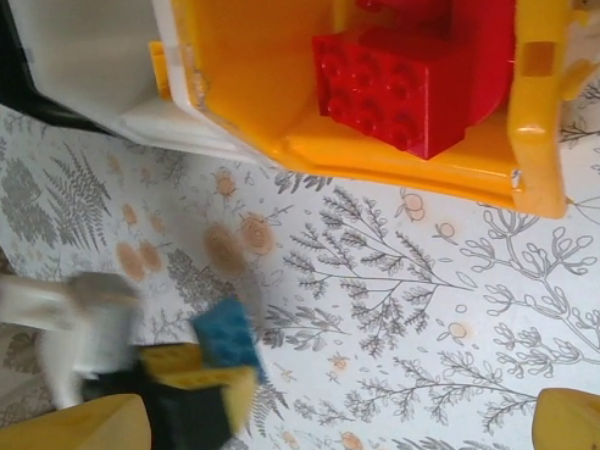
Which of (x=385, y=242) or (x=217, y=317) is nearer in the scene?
(x=385, y=242)

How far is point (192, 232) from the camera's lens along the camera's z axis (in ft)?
1.172

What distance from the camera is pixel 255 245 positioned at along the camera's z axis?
1.033 feet

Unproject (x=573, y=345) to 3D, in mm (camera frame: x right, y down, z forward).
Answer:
(119, 52, 196)

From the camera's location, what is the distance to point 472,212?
204 millimetres

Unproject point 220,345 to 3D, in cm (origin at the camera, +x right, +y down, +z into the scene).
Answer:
(-4.9, 7.4, 29.5)

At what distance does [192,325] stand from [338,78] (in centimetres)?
19.3

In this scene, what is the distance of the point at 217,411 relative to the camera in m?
0.268

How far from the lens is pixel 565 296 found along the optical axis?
0.191 metres

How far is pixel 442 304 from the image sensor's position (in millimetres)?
234

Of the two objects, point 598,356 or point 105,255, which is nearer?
point 598,356

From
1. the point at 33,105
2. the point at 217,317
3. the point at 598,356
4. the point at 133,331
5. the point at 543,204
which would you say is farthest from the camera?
the point at 33,105

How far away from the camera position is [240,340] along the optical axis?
0.299 m

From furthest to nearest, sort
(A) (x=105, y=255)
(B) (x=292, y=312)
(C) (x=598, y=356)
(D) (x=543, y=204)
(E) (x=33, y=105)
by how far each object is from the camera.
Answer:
(A) (x=105, y=255), (E) (x=33, y=105), (B) (x=292, y=312), (C) (x=598, y=356), (D) (x=543, y=204)

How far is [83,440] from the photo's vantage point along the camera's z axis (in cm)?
7.4

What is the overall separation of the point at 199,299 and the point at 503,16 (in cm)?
31.5

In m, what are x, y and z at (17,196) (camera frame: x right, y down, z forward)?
(-0.325, -0.032, 0.570)

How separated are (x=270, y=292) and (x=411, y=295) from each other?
11.1 cm

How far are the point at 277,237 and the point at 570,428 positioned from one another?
229mm

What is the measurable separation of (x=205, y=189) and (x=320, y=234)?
97 mm

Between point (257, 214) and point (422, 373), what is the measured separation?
0.448ft

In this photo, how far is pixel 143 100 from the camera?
10.95 inches

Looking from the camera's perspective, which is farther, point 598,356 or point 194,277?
point 194,277
